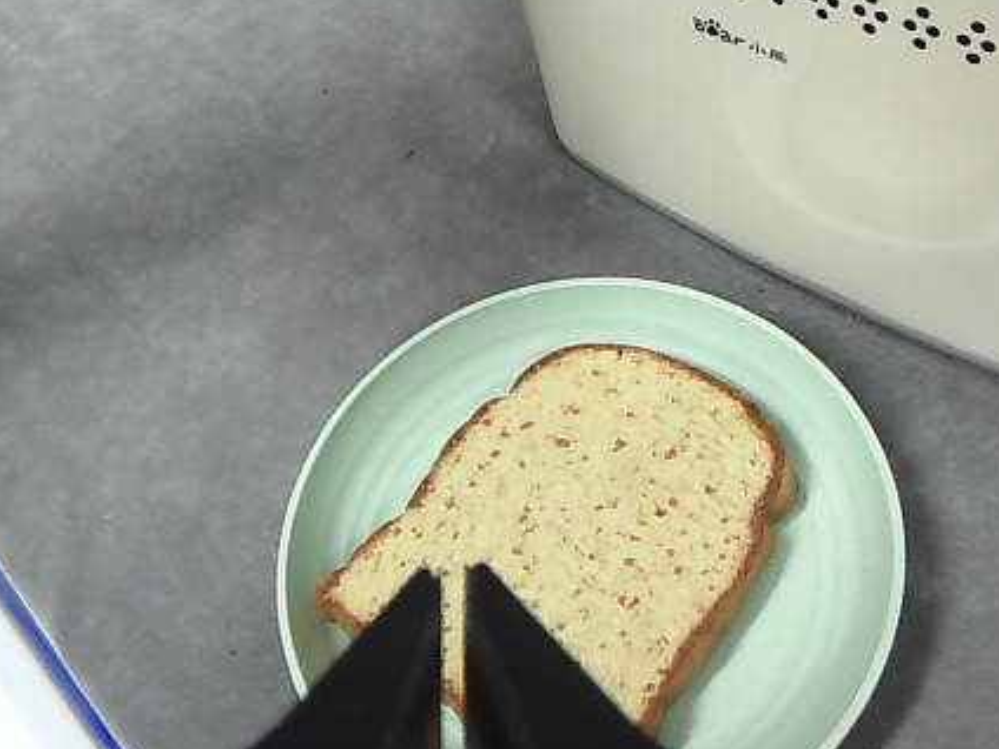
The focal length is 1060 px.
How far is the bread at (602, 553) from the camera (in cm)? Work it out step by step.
Real span ≈ 11.3 cm
Endpoints: (448, 442), (717, 637)
Span in the image = sqrt((717 - 448)^2 + (637 - 442)^2) = 332 px
Distance = focal length * real span / span in the image = 1060 * 11.3 / 332 = 36.1 cm
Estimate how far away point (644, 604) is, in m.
0.327
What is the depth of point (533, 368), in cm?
38.9
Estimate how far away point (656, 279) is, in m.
0.421
